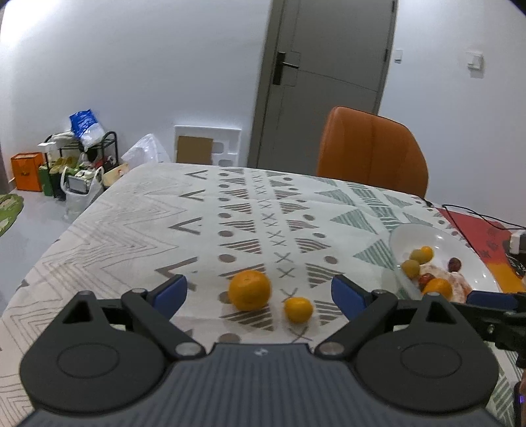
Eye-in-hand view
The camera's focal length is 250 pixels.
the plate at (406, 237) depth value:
31 cm.
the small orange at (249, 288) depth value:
20 cm.
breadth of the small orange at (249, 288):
4 cm.
